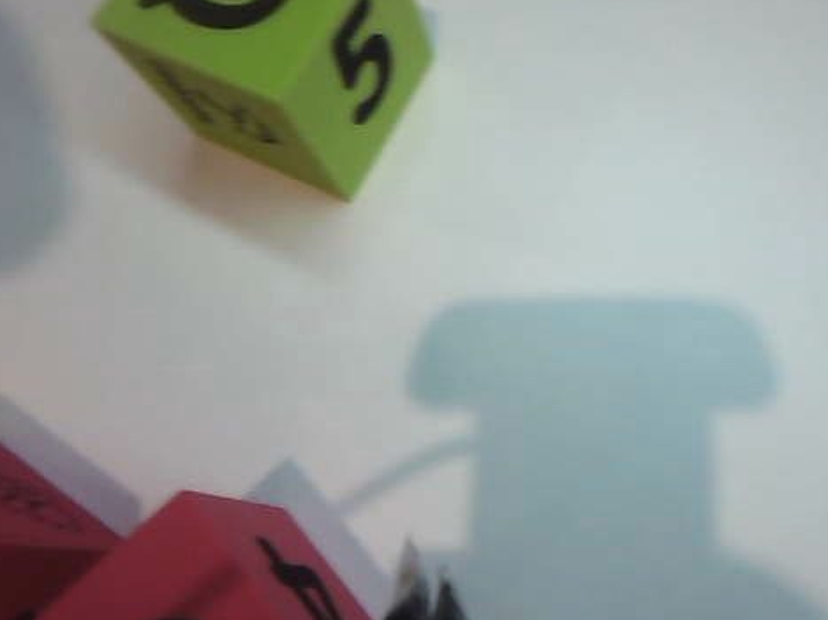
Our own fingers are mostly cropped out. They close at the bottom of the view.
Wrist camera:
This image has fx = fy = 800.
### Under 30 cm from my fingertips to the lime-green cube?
Yes.

